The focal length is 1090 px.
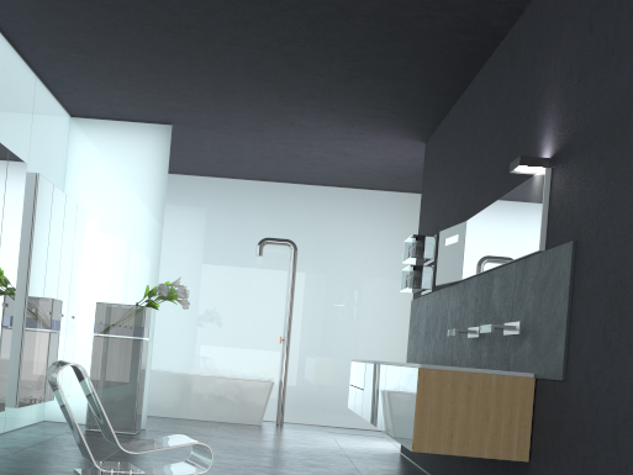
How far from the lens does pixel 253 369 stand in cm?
1708

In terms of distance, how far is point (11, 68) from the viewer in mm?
10471

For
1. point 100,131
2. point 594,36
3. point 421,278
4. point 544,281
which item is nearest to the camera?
point 594,36

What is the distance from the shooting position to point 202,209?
1731 centimetres

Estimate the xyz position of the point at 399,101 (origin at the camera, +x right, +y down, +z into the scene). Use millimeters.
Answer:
(847, -1398, 11604)

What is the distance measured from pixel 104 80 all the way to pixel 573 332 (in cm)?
683

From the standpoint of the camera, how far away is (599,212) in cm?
600

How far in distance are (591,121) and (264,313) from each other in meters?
11.2

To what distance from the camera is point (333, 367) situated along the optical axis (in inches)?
674

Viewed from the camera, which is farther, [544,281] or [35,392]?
[35,392]

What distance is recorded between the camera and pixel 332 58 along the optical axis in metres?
10.1

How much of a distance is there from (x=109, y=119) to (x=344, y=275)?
17.2ft

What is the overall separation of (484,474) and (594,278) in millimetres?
2774

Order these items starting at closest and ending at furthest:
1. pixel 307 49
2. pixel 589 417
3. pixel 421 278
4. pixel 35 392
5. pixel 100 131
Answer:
pixel 589 417, pixel 307 49, pixel 35 392, pixel 421 278, pixel 100 131

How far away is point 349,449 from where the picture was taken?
1302 centimetres

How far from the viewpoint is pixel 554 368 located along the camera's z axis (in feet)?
21.3

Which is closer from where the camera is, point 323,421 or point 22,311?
point 22,311

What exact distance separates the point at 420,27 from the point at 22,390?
4867 millimetres

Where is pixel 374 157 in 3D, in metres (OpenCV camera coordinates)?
(0.76, -1.06, 14.79)

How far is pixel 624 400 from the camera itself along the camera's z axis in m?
5.25

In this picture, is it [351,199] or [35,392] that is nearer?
[35,392]

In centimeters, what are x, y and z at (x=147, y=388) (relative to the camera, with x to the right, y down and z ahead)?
(-207, 184, 1319)

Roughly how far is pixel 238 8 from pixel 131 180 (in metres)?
5.01
